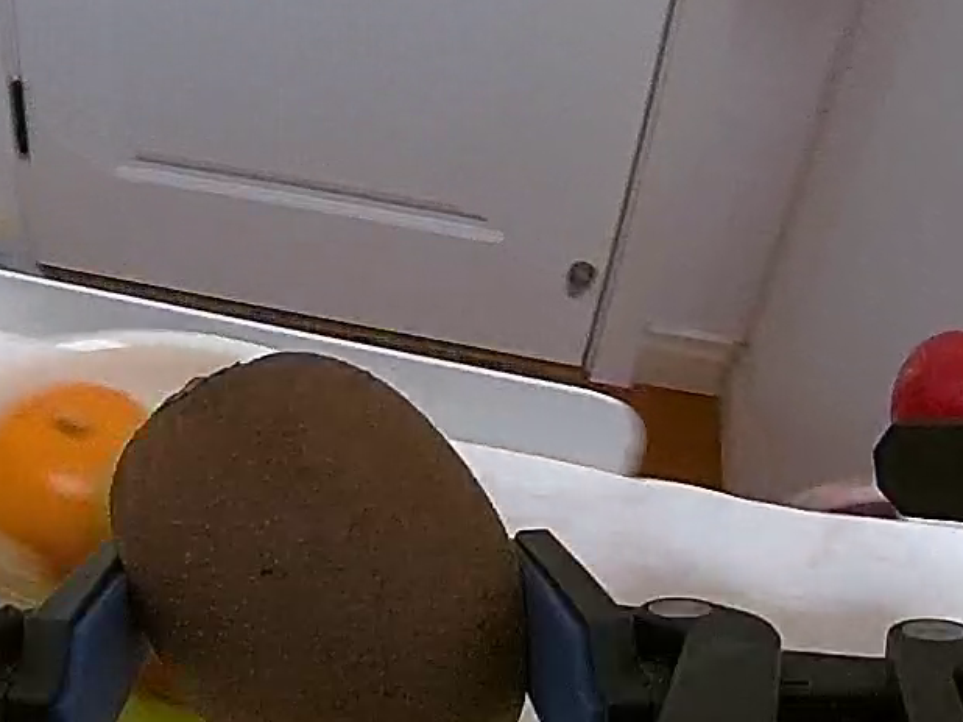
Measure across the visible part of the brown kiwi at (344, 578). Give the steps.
Real size ~ 4.4 cm
Edges: (156, 646), (501, 523)
Size in pixels = sqrt((501 - 156)**2 + (646 - 523)**2) = 366 px
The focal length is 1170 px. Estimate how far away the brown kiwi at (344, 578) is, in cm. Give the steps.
Depth = focal length * real size / size in pixels = 1170 * 4.4 / 366 = 14.1 cm
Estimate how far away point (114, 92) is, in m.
1.408
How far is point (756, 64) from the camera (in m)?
1.197
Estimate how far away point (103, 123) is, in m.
1.440
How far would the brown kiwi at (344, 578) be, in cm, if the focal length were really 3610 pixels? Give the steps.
Depth = focal length * real size / size in pixels = 3610 * 4.4 / 366 = 43.4 cm
